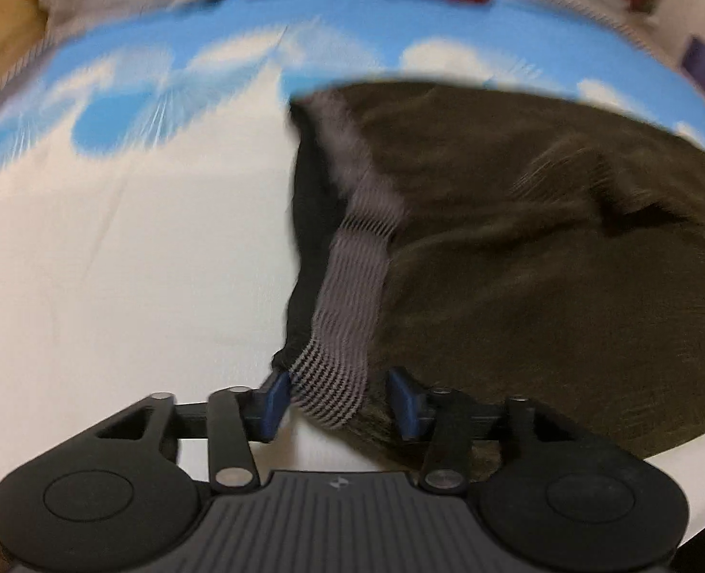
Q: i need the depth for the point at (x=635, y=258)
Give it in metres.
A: The point at (x=635, y=258) is at a depth of 0.235 m.
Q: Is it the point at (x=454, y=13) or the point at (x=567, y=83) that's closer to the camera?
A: Of the point at (x=454, y=13) and the point at (x=567, y=83), the shallower in depth is the point at (x=567, y=83).
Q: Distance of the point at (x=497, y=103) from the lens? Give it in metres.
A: The photo places the point at (x=497, y=103) at a depth of 0.350 m.
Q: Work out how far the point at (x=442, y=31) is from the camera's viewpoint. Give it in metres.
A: From where the picture was taken, the point at (x=442, y=31) is about 0.499 m away.
